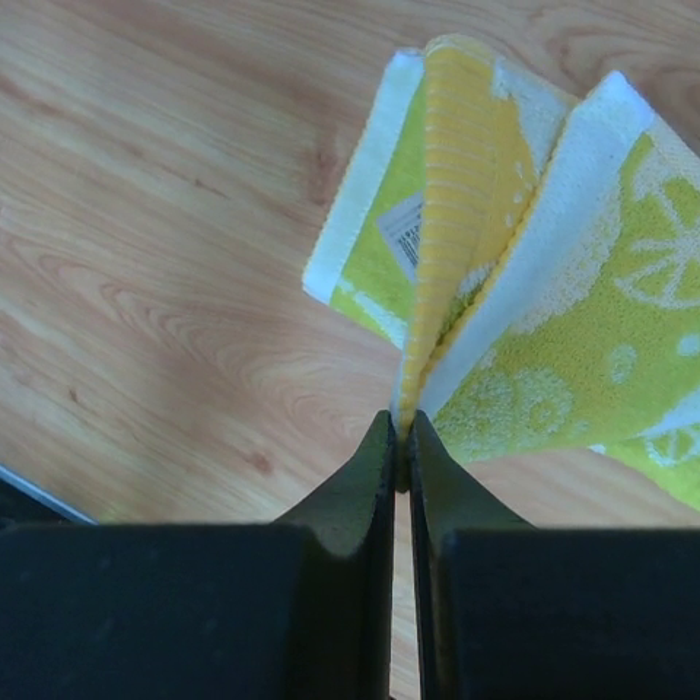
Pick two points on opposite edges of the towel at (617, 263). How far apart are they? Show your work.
Actual span ≈ 12.5 cm
Opposite edges: (571, 446), (656, 116)
Span in the image = √((656 − 571)² + (446 − 116)²) = 341 px
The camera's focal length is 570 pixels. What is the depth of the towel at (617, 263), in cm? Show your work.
Distance from the camera = focal length × actual span ÷ span in the image = 570 × 12.5 ÷ 341 = 20.9 cm
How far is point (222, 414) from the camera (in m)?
0.325
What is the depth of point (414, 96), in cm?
23.3
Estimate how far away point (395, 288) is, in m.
0.256
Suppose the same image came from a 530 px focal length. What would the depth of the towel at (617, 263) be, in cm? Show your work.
Distance from the camera = focal length × actual span ÷ span in the image = 530 × 12.5 ÷ 341 = 19.4 cm
